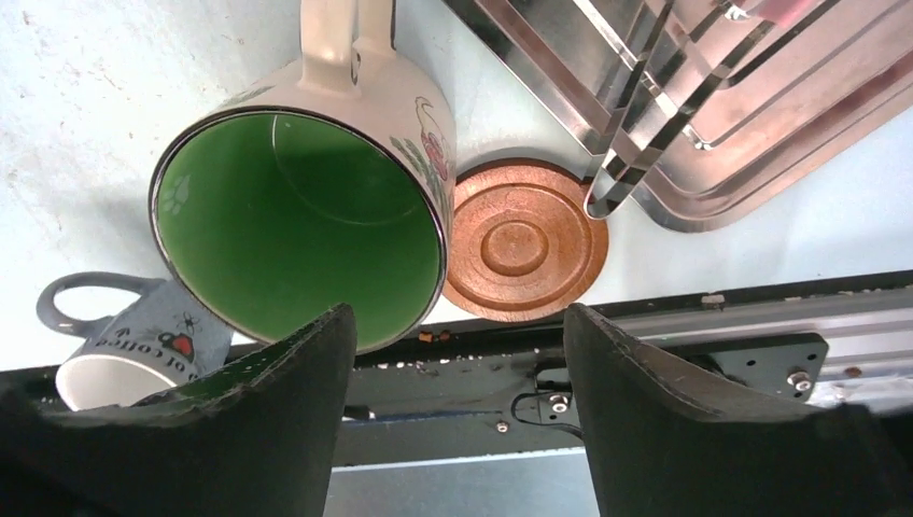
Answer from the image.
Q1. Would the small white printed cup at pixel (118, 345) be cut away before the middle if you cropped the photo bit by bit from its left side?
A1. Yes.

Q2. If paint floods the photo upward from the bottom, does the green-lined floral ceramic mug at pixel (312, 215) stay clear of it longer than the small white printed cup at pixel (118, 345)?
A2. Yes.

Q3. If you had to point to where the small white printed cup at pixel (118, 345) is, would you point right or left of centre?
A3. Left.

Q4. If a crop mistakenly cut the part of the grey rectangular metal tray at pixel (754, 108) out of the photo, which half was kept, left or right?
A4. Left.

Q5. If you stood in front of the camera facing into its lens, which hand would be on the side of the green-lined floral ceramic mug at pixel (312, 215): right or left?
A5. Right.

